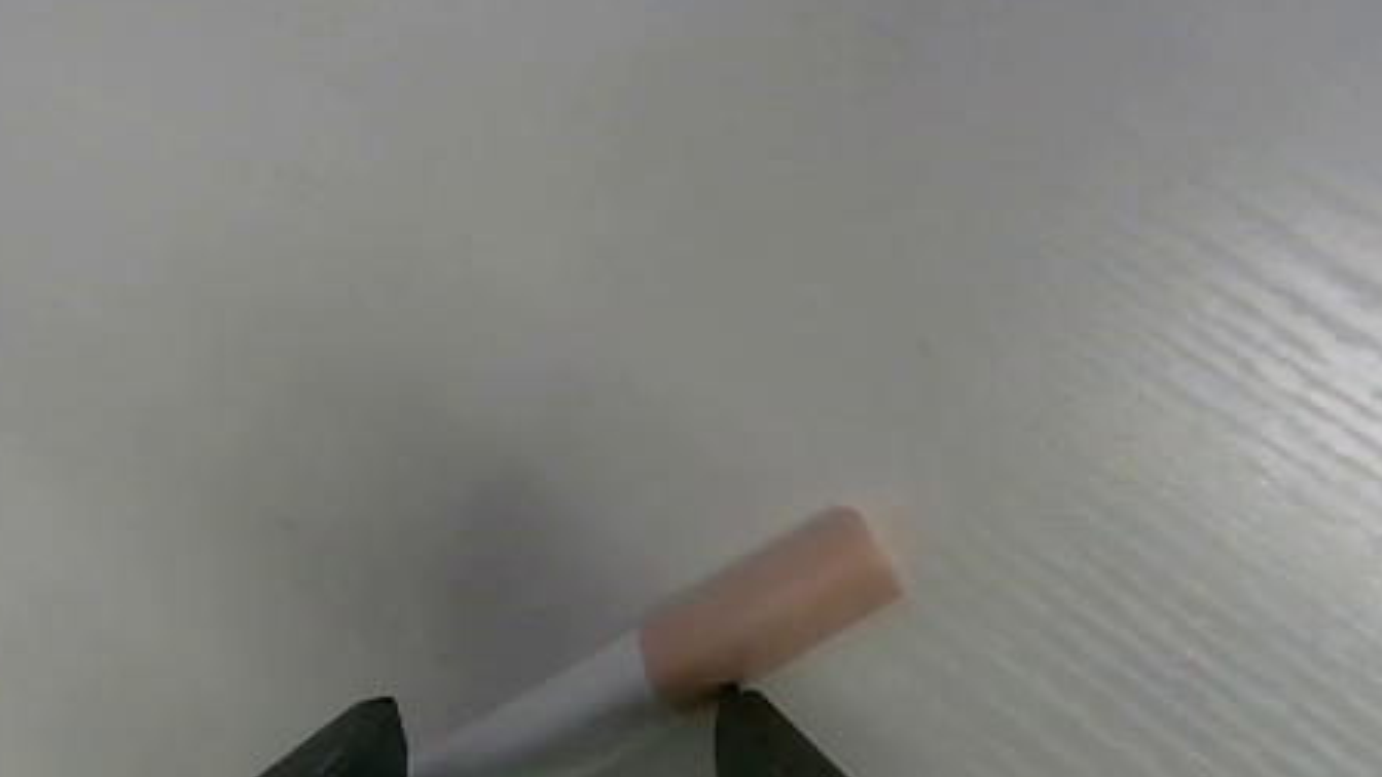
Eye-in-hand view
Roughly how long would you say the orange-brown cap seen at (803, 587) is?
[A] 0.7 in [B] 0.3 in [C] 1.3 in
C
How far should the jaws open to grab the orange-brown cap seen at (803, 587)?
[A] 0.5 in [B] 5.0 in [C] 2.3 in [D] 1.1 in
A
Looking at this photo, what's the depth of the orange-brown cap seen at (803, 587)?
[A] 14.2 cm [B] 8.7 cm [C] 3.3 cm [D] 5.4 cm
A
